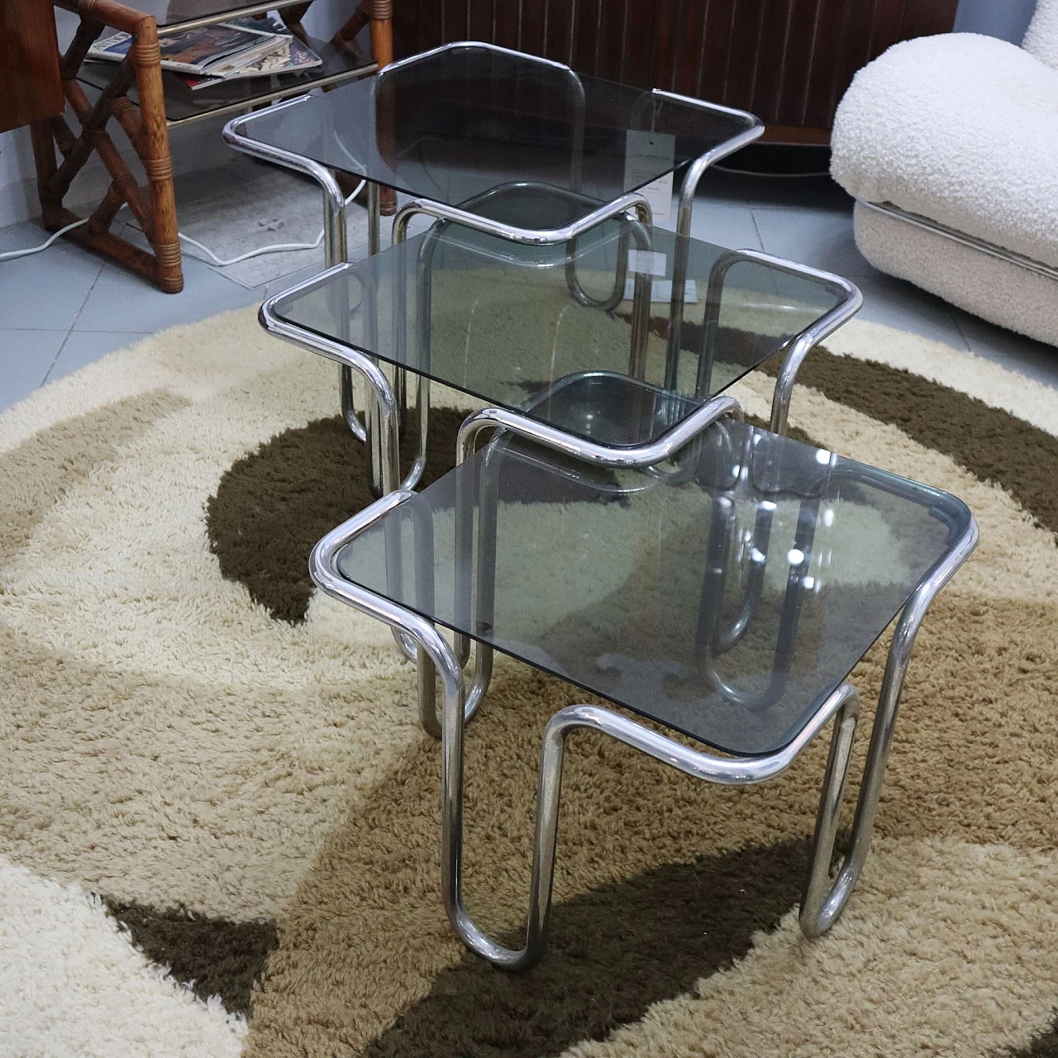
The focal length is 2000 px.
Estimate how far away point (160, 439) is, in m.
2.418
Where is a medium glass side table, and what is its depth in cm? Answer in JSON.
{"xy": [561, 326], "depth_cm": 211.5}
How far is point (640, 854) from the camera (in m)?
1.891
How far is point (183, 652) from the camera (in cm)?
209.4
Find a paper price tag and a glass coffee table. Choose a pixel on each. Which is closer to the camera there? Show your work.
Paper price tag: at (649, 165), depth ~ 232.6 cm
Glass coffee table: at (660, 609), depth ~ 170.1 cm
Comparison: 170.1 < 232.6
Answer: glass coffee table
